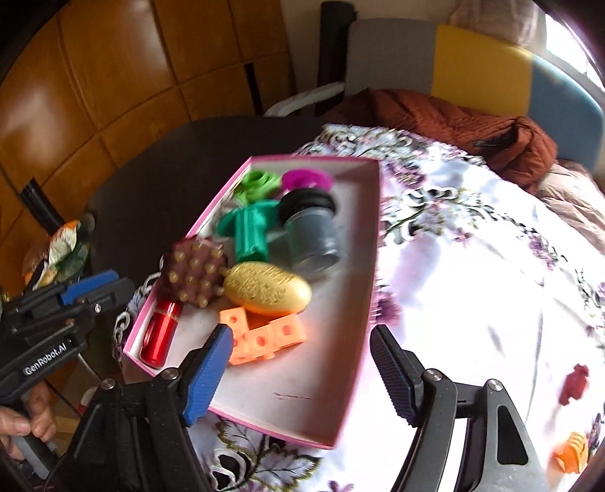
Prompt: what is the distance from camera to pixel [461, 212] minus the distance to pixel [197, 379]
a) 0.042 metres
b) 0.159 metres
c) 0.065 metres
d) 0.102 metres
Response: b

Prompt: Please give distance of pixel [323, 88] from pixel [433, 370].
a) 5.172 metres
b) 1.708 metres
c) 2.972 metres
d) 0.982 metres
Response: d

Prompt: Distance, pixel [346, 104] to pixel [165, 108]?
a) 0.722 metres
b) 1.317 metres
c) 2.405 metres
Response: a

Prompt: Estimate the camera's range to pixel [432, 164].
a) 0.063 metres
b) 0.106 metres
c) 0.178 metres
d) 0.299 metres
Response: d

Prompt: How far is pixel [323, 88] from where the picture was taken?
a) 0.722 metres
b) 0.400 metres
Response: a

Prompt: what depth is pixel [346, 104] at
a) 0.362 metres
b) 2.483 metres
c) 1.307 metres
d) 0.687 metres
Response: d

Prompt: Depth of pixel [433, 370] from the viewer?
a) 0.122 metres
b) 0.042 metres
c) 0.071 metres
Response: c

